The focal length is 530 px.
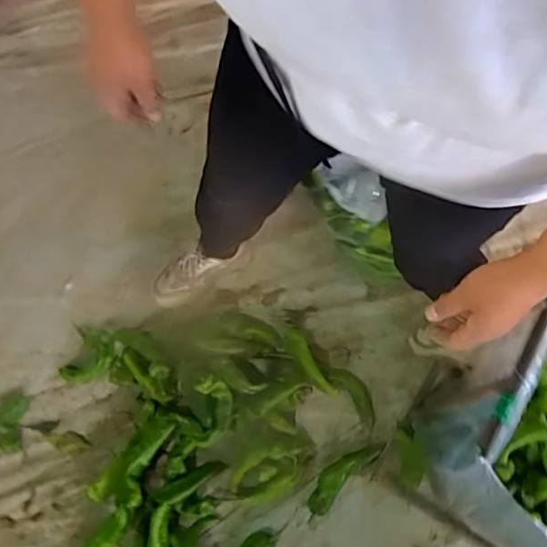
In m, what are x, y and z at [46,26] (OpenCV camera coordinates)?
(-0.587, -0.652, 1.535)

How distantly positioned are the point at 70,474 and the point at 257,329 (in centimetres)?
50.5

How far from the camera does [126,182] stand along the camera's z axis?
4.660 ft

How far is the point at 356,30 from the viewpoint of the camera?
24.5cm

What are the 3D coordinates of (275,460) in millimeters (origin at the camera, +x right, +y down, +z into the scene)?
(10, 403, 1122)

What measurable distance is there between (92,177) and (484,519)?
1214 millimetres

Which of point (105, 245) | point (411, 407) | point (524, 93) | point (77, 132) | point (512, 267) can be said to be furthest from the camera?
point (77, 132)

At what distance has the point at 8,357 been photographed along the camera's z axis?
1.279 m

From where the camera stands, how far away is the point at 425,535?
1.073 metres

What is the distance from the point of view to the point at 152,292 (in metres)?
1.290

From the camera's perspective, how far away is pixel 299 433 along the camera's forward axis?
3.814 ft

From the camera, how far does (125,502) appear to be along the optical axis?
1076 mm

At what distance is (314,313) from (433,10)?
1.068 meters

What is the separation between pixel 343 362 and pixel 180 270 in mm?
427

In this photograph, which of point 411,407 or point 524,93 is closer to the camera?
point 524,93

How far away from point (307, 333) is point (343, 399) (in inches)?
7.02

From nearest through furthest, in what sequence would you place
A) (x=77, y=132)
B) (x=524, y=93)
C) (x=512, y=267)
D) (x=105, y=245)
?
(x=524, y=93), (x=512, y=267), (x=105, y=245), (x=77, y=132)

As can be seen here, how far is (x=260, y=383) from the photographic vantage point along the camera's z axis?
1.165 meters

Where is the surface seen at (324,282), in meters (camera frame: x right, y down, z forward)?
(0.134, 0.025, 1.290)

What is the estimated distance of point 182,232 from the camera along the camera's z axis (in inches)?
52.87

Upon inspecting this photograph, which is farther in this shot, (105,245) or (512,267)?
(105,245)

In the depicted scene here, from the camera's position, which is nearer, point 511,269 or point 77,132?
point 511,269

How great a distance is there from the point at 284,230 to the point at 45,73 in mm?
782
